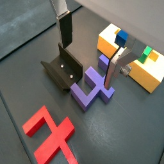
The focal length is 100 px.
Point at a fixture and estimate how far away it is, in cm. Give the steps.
Position in the image: (63, 70)
Endpoints: (54, 59), (76, 82)
Span in pixels = √((76 − 54)² + (82 − 59)²) = 32 px
Actual span ≈ 11.7 cm
Depth = focal length × actual span ÷ span in pixels = 100 × 11.7 ÷ 32 = 36.6 cm
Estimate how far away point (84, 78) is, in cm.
34.8
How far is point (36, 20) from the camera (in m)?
0.445
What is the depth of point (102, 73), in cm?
36.7
